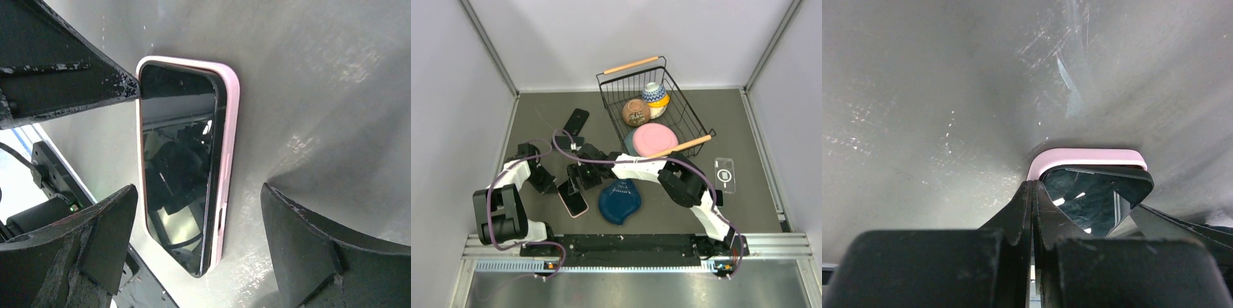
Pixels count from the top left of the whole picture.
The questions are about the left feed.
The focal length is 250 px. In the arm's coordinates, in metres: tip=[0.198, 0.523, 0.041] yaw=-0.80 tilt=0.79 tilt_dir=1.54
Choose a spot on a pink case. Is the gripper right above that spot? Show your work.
Pink case: at (230, 122)
Going straight down, the gripper lands at: (205, 186)
Offset right in the image: about 0.012 m
Offset up in the image: about 0.040 m
Image right, in the arm's axes = (cos(yaw), sin(yaw)) = (cos(-0.80), sin(-0.80)) = (0.697, -0.717)
Image up, in the arm's axes = (-sin(yaw), cos(yaw)) = (0.717, 0.697)
Move = offset right * image right + offset up * image up = 0.012 * (0.697, -0.717) + 0.040 * (0.717, 0.697) = (0.037, 0.019) m
Target = tip + move = (0.198, 0.523) + (0.037, 0.019) = (0.235, 0.542) m
Distance to move = sqrt(0.037^2 + 0.019^2) = 0.042 m
Lined up (within 0.02 m)? 0.042 >= 0.02, so no
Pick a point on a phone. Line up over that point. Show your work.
Phone: at (180, 159)
Going straight down, the gripper lands at: (205, 186)
Offset right in the image: about -0.021 m
Offset up in the image: about 0.012 m
Image right, in the arm's axes = (cos(yaw), sin(yaw)) = (cos(-0.80), sin(-0.80)) = (0.697, -0.717)
Image up, in the arm's axes = (-sin(yaw), cos(yaw)) = (0.717, 0.697)
Move = offset right * image right + offset up * image up = -0.021 * (0.697, -0.717) + 0.012 * (0.717, 0.697) = (-0.006, 0.023) m
Target = tip + move = (0.198, 0.523) + (-0.006, 0.023) = (0.192, 0.546) m
Distance to move = sqrt((-0.006)^2 + 0.023^2) = 0.024 m
Lined up already (within 0.02 m)? 0.024 >= 0.02, so no
